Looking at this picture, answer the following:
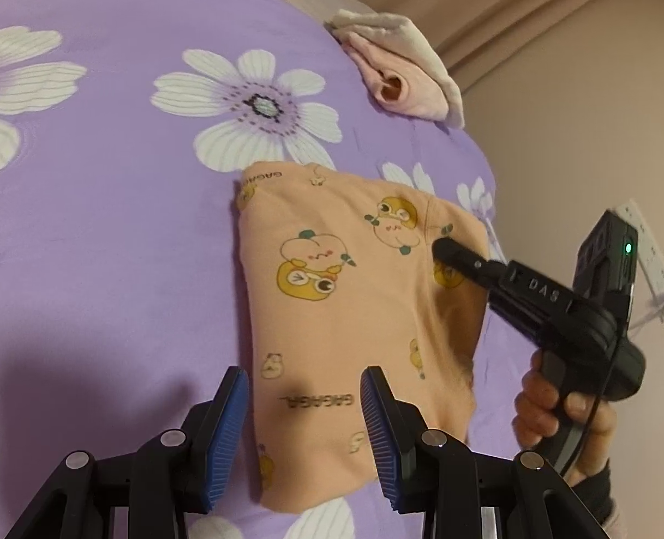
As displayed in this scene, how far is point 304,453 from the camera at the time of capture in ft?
0.48

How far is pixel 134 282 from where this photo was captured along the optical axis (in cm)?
16.0

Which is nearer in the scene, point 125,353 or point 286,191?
point 125,353

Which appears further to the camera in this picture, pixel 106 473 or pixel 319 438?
pixel 319 438

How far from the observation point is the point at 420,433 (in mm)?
80

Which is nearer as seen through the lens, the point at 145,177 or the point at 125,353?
the point at 125,353

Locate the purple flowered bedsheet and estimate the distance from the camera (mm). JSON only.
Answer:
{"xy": [55, 243], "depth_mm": 133}

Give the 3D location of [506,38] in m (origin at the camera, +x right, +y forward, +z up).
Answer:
(0.802, 1.105, 1.052)

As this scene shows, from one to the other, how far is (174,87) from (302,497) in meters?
0.34

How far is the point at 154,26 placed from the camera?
271 millimetres

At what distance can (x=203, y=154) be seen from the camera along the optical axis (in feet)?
0.81

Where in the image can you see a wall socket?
(650, 254)

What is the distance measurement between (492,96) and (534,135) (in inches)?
12.08

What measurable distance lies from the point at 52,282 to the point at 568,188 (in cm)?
134.9

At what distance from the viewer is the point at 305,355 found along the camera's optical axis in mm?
166

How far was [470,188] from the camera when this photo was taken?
0.72m

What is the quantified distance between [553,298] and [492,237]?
0.64 m

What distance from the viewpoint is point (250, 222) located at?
0.660ft

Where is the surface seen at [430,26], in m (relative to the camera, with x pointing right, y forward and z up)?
(0.425, 1.088, 1.011)

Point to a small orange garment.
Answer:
(339, 308)
